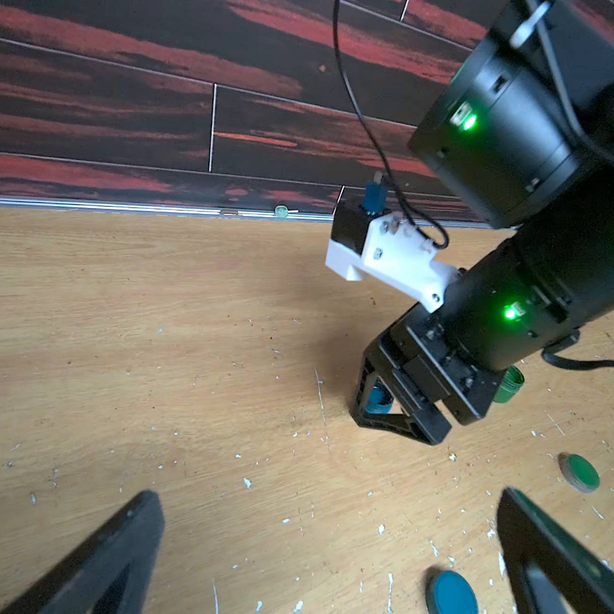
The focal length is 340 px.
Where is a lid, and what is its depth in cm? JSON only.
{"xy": [451, 592], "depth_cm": 23.9}
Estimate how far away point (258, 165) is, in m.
0.512
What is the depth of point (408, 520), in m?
0.274
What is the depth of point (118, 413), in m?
0.268
